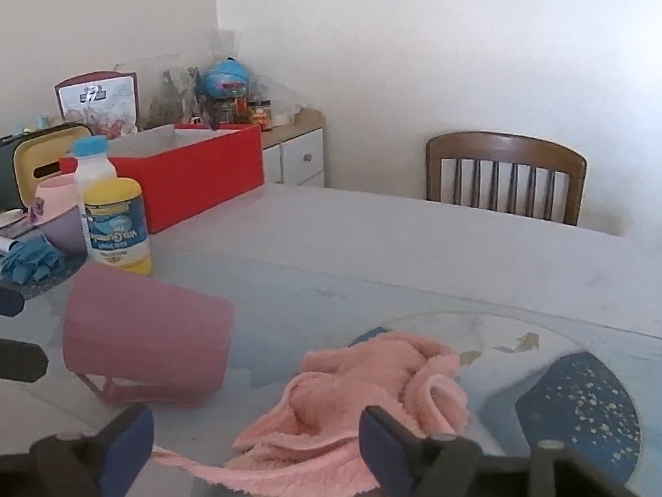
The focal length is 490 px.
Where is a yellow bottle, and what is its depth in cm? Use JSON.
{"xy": [116, 226], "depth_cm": 48.4}
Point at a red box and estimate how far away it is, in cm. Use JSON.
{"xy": [182, 175], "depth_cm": 69.4}
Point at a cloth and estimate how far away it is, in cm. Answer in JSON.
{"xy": [300, 453], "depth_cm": 22.9}
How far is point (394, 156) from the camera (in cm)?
137.4
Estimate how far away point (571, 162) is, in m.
1.068
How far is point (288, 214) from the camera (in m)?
0.717
